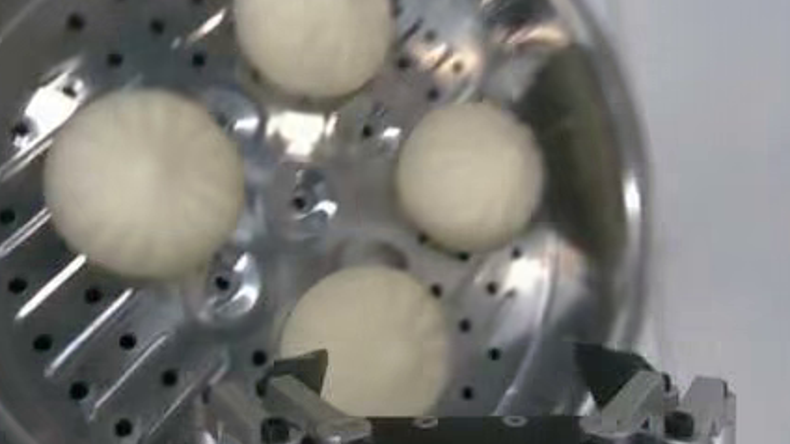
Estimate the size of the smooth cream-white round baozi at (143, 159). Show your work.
Physical size: about 6.9 cm
Edge pixels: (143, 90), (143, 277)
Size in pixels = 277 - 90 = 187 px
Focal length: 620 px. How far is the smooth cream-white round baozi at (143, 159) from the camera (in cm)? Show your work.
Depth = focal length * physical size / size in pixels = 620 * 6.9 / 187 = 22.9 cm
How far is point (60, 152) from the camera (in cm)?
21.7
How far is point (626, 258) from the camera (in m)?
0.283
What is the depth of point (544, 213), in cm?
32.8
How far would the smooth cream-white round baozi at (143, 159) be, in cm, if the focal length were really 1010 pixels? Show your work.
Depth = focal length * physical size / size in pixels = 1010 * 6.9 / 187 = 37.3 cm
